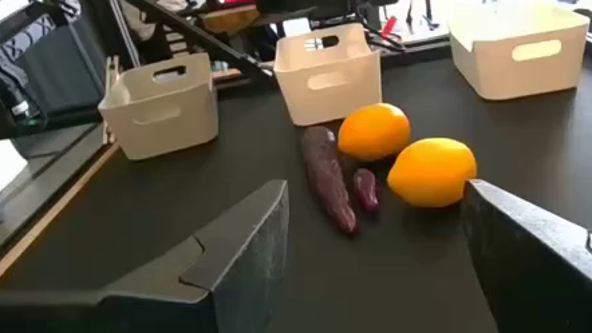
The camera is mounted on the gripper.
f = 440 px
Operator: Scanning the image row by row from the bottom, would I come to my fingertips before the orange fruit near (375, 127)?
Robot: yes
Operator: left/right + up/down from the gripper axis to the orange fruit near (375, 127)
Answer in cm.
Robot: right 1.9 cm; down 9.5 cm
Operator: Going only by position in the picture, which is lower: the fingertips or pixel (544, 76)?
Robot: the fingertips
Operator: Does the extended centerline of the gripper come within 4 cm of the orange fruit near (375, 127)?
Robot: no
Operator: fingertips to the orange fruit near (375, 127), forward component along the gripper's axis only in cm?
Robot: 31.7 cm
